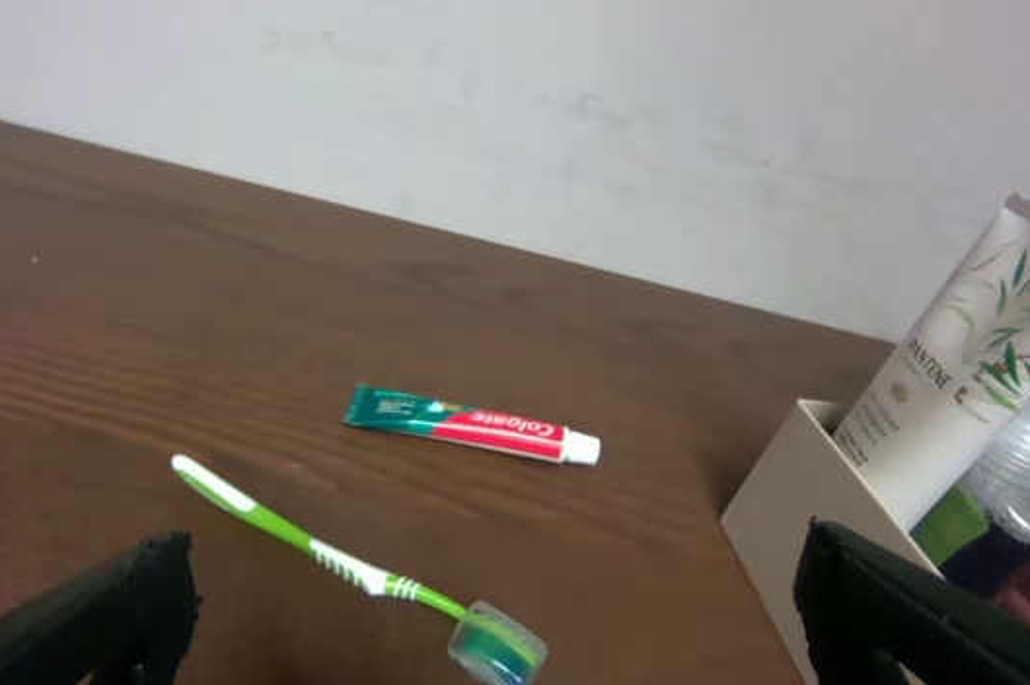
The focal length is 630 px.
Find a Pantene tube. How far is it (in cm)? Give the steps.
Position in the image: (999, 331)
Edges: (920, 319), (1025, 399)
Span in pixels = √((1025 - 920)² + (399 - 319)²) = 132 px
Physical span ≈ 4.9 cm
Distance from the camera = focal length × physical span / span in pixels = 630 × 4.9 / 132 = 23.4 cm
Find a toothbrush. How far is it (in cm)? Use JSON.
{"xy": [499, 648], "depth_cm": 25.2}
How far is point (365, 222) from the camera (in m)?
0.59
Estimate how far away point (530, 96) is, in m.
0.55
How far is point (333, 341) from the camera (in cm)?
42.3
